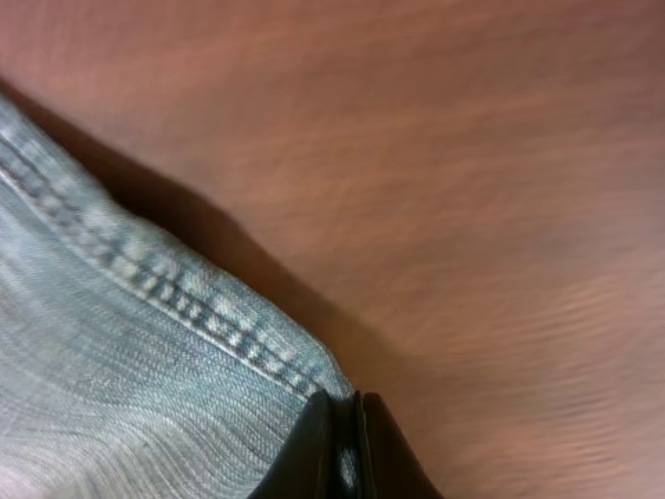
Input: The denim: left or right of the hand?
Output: I'm going with left.
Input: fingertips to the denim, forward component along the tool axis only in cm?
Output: Approx. 1.5 cm.
